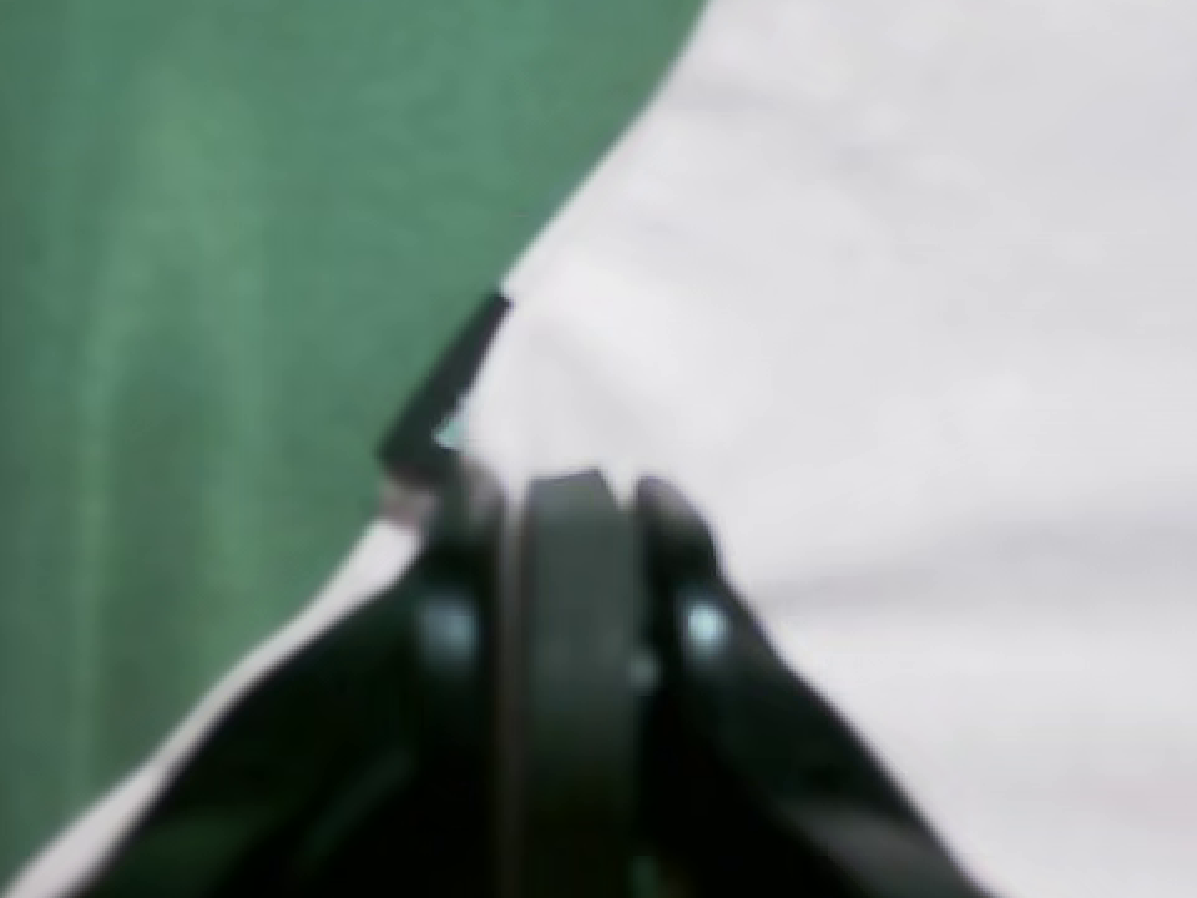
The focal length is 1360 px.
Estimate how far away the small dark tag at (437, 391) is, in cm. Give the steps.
Actual span: about 1.6 cm
Edge pixels: (402, 490), (460, 327)
Apparent span = sqrt((460 - 402)^2 + (490 - 327)^2) = 173 px
Depth = focal length * actual span / apparent span = 1360 * 1.6 / 173 = 12.6 cm
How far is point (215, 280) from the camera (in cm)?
12.7
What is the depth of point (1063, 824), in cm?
9.7
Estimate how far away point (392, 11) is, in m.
0.135
